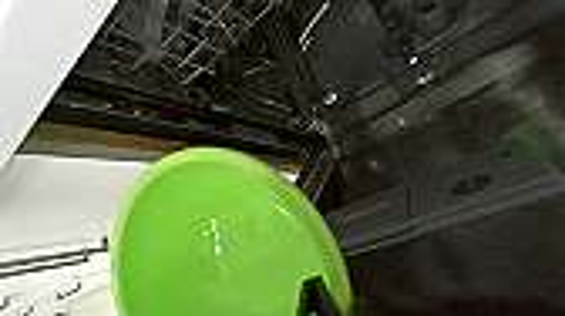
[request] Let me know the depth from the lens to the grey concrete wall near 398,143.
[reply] I can't find the grey concrete wall in this picture.
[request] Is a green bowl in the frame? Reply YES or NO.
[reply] YES
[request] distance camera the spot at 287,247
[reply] 0.161 m
